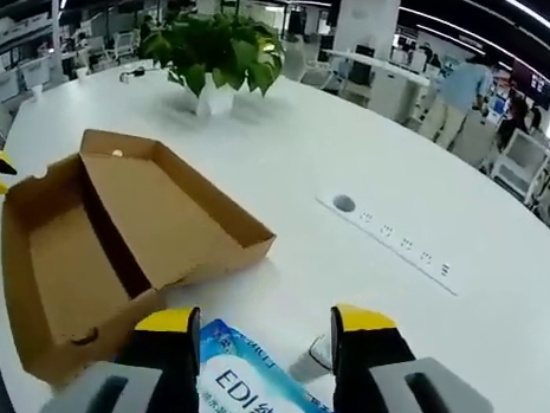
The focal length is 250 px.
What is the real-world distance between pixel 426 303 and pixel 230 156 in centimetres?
43.6

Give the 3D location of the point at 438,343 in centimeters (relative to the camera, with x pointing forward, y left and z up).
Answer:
(23.9, -21.6, -18.1)

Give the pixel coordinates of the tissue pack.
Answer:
(258, 405)

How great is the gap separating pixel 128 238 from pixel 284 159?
360mm

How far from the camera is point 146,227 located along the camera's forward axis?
9.43 inches

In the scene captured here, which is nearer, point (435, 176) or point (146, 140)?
point (146, 140)

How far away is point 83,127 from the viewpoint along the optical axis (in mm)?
545

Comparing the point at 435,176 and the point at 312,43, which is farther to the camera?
the point at 312,43

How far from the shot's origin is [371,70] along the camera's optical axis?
150.85 inches

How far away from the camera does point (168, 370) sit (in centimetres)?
5.7

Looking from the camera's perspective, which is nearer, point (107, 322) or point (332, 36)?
point (107, 322)

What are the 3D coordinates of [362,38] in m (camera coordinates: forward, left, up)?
(4.042, -1.838, 3.418)

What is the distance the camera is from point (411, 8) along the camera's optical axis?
384.2cm

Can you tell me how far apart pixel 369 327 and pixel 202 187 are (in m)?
0.31

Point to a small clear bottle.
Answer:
(309, 359)

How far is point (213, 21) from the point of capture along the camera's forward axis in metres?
0.43

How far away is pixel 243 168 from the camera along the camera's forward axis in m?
0.46

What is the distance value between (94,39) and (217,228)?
253.06 inches

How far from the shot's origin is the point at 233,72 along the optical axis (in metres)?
0.52
